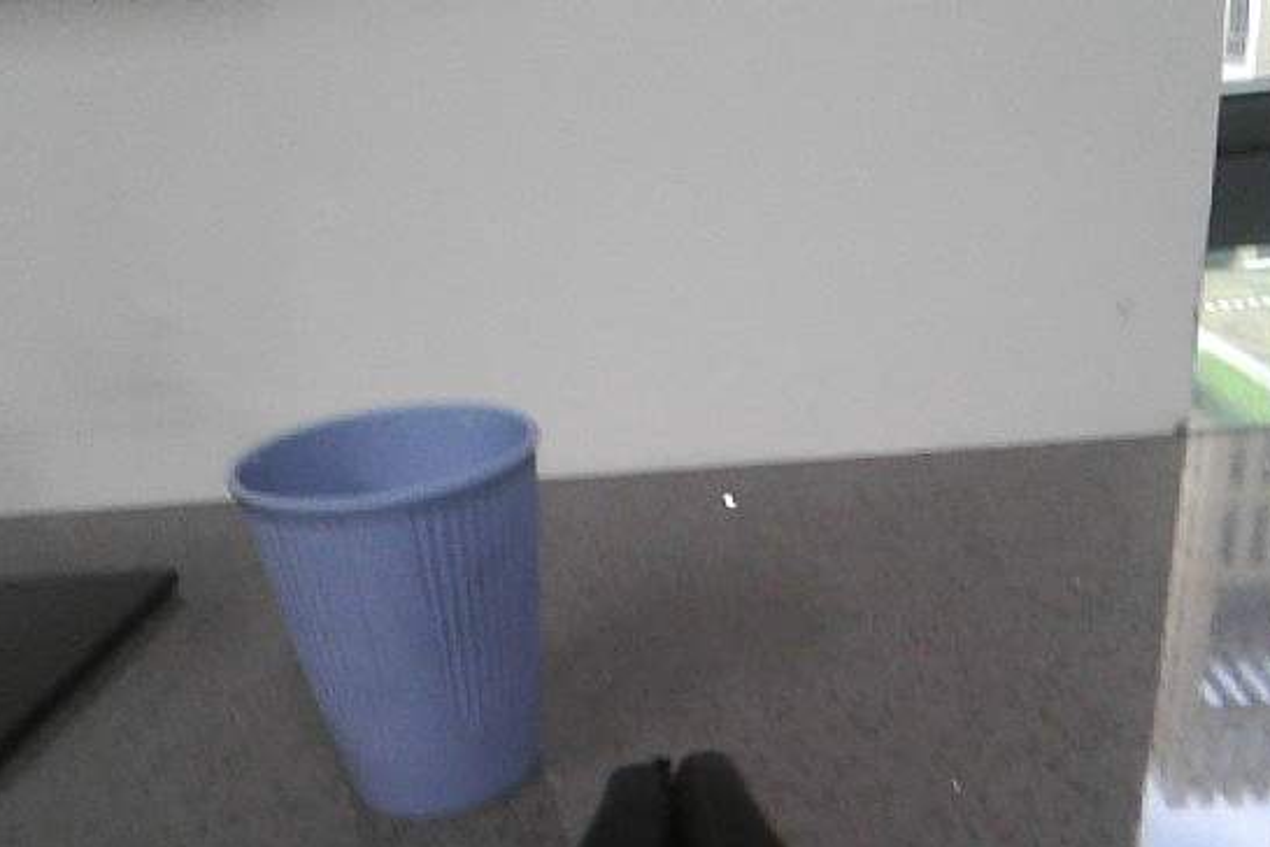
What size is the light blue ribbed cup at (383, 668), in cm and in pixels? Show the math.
Actual size ~ 12.2 cm
Endpoints: (383, 410), (383, 810)
Size in pixels = 810 - 410 = 400 px
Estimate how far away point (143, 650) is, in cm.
45.5
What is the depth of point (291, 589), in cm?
30.2
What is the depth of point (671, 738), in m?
0.370
